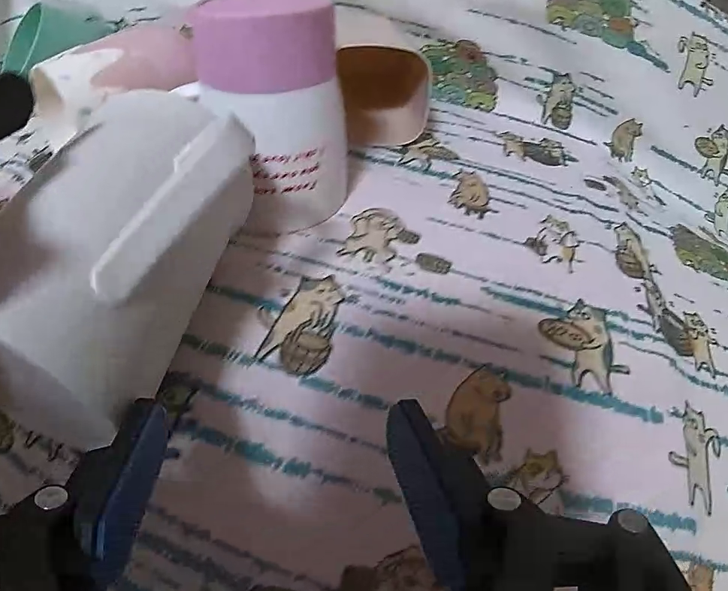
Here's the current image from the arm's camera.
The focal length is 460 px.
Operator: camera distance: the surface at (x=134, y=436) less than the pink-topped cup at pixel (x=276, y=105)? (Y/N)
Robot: Y.
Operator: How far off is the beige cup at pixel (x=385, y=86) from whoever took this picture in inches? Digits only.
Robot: 12.0
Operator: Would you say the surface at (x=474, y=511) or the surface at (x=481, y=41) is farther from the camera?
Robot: surface at (x=481, y=41)
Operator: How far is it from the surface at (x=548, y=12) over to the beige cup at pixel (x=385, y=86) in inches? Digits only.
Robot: 5.6
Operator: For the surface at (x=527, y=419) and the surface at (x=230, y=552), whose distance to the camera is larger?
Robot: surface at (x=527, y=419)
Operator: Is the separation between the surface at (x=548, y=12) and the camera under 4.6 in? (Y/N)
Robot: N.
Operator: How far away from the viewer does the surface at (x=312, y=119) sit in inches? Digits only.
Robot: 7.4
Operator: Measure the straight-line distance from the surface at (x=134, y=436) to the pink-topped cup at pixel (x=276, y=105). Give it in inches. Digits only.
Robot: 5.6
